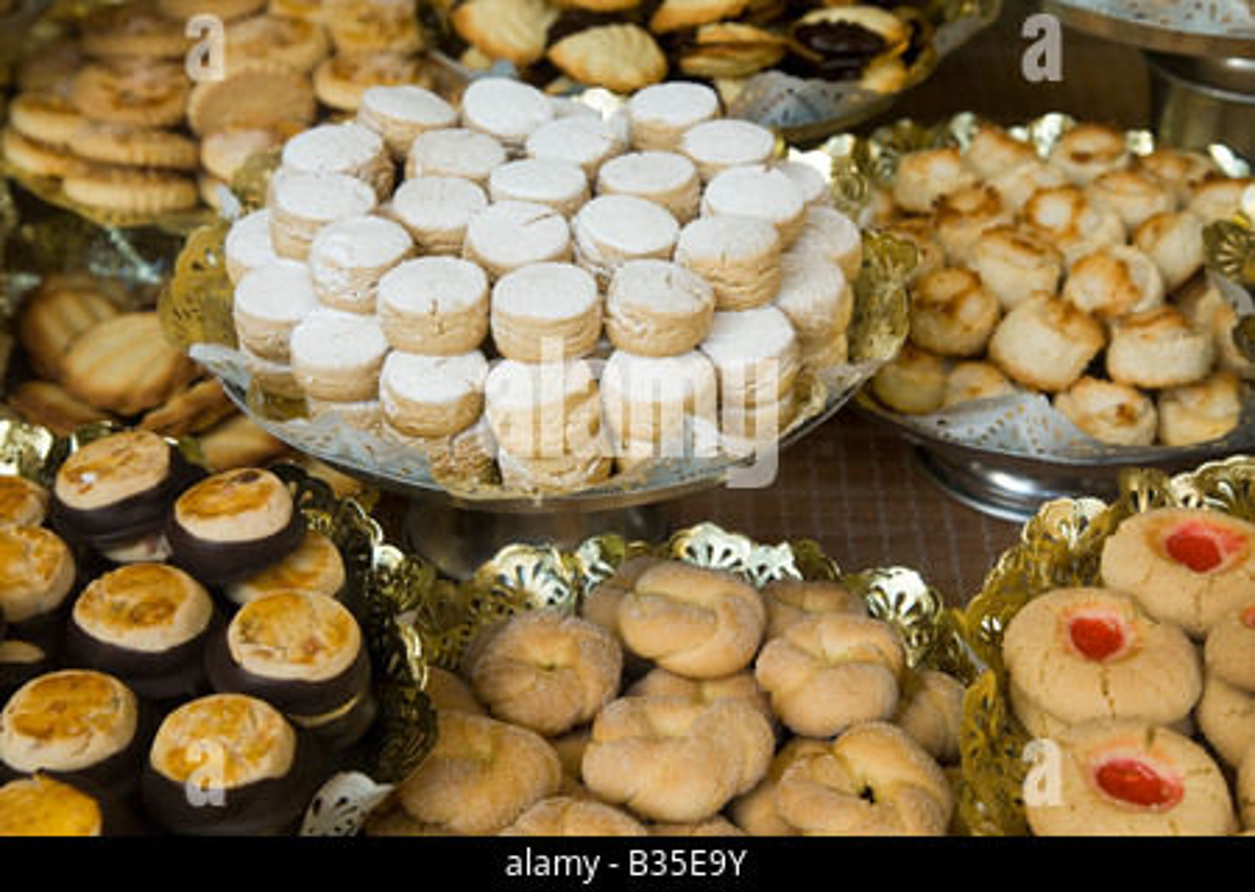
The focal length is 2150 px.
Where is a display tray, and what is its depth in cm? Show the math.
Position in the image: (416, 475)
Endpoints: (165, 330), (863, 380)
Apparent size = √((863 − 165)² + (380 − 330)²) = 700 px
Physical size ≈ 29.9 cm
Distance from the camera = focal length × physical size ÷ apparent size = 2150 × 29.9 ÷ 700 = 91.8 cm
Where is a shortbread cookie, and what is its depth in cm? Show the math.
Position in the image: (126, 363)
Endpoints: (62, 366), (193, 363)
Apparent size = √((193 − 62)² + (366 − 363)²) = 131 px
Physical size ≈ 6.9 cm
Distance from the camera = focal length × physical size ÷ apparent size = 2150 × 6.9 ÷ 131 = 113.2 cm
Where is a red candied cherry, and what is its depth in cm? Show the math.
Position in the image: (1139, 784)
Endpoints: (1094, 770), (1181, 798)
Apparent size = √((1181 − 1094)² + (798 − 770)²) = 91 px
Physical size ≈ 3.0 cm
Distance from the camera = focal length × physical size ÷ apparent size = 2150 × 3.0 ÷ 91 = 70.9 cm
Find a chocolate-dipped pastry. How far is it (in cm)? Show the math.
Position in the image: (230, 770)
Endpoints: (143, 773), (322, 765)
Apparent size = √((322 − 143)² + (773 − 765)²) = 179 px
Physical size ≈ 5.5 cm
Distance from the camera = focal length × physical size ÷ apparent size = 2150 × 5.5 ÷ 179 = 66.1 cm
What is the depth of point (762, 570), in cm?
91.1
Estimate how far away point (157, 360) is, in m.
1.13
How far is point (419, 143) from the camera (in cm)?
96.4
